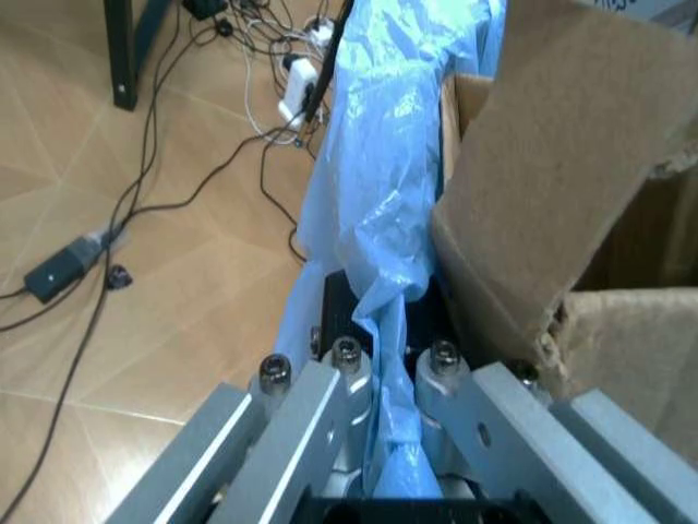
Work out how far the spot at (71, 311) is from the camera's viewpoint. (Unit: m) About 0.779 m.
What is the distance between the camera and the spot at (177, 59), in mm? The spot at (177, 59) sits about 1237 mm away.
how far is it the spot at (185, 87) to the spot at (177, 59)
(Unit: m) Around 0.112 m, point to point.
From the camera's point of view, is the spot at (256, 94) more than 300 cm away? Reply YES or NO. NO
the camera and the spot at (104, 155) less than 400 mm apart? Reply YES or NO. NO
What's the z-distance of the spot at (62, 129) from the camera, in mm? About 959 mm from the camera.
